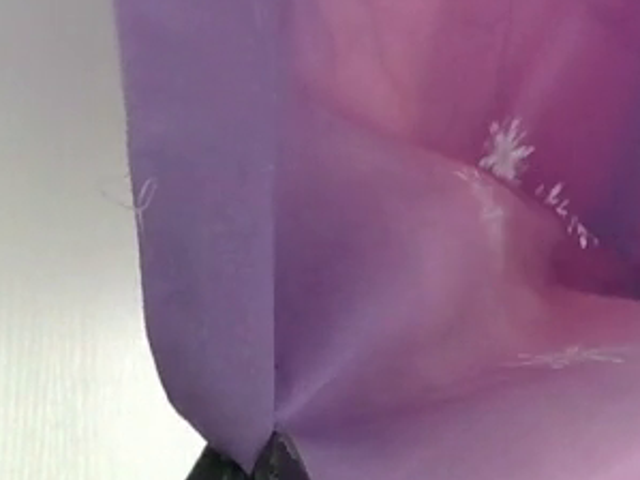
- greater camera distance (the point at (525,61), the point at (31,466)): point at (525,61)
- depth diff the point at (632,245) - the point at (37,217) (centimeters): 12.2
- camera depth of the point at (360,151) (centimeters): 32.1
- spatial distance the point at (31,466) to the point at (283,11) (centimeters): 19.4
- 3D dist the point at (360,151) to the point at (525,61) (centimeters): 10.2
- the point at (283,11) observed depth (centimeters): 31.5
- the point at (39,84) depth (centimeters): 29.3
